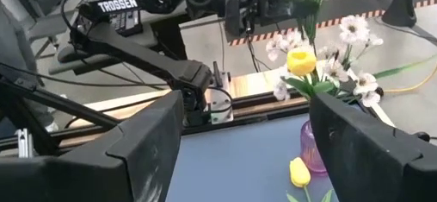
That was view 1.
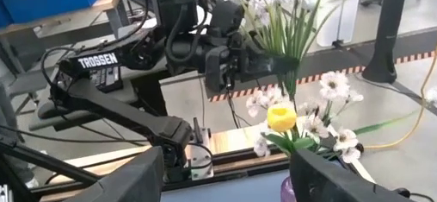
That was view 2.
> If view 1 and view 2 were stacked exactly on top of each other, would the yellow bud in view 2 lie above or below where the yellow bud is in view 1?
Below.
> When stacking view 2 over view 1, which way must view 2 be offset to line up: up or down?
Up.
